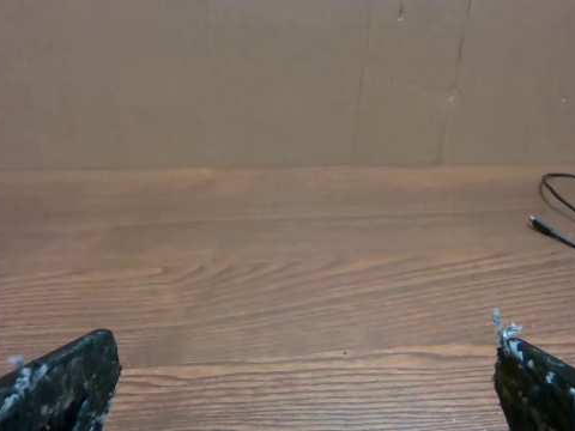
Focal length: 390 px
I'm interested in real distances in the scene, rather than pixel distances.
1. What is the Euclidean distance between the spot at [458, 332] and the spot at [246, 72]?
Around 17.2 inches.
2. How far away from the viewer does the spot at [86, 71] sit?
21.6 inches from the camera.
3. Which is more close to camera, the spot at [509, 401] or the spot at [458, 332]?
the spot at [509, 401]
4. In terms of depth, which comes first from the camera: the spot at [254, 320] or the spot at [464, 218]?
The spot at [254, 320] is nearer the lens.
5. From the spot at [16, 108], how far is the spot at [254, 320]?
19.1 inches or so.
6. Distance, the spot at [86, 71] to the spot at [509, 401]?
Roughly 24.2 inches.
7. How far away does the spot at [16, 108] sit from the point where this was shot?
Close to 22.3 inches.
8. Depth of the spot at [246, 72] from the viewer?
The spot at [246, 72] sits about 22.1 inches away.
